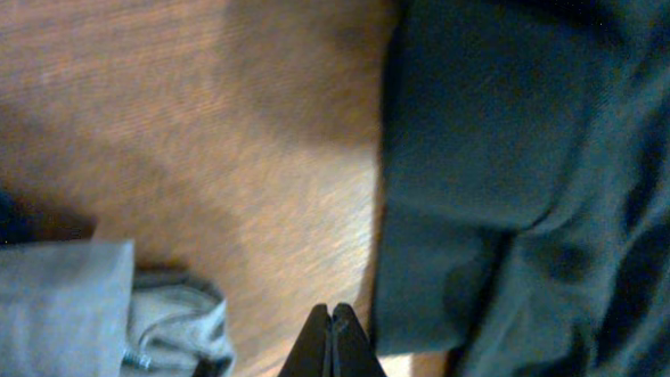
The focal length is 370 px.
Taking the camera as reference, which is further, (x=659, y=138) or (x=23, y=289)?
(x=659, y=138)

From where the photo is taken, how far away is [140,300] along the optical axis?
0.446 ft

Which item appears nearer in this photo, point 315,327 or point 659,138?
point 315,327

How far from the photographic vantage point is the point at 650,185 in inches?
8.85

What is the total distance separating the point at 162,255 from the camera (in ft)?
0.510

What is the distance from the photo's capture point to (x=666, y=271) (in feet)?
0.785

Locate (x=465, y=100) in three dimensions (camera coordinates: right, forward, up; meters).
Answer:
(0.057, 0.161, 0.038)

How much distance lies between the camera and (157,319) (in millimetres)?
133

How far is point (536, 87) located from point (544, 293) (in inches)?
4.63

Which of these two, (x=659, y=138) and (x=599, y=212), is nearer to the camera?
(x=599, y=212)

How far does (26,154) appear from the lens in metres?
0.134

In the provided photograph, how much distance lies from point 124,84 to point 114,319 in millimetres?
85

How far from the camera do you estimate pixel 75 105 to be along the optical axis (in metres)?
0.135

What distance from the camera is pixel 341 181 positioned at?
0.174 meters

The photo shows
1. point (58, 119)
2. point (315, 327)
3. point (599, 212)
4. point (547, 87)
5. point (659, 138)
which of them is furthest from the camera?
point (659, 138)

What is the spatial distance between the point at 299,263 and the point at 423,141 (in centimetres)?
8.0

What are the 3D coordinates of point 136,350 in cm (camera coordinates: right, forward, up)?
(-7.2, 13.3, -5.9)

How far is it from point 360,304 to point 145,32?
15.5 cm

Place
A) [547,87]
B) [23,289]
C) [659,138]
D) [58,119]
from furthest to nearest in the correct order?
[659,138] > [547,87] > [58,119] > [23,289]

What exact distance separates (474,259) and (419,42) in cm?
11.5

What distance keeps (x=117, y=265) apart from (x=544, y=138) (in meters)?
0.185

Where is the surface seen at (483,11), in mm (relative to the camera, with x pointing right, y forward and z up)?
(63, 157, 75)

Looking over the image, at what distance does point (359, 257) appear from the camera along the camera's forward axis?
0.185 metres
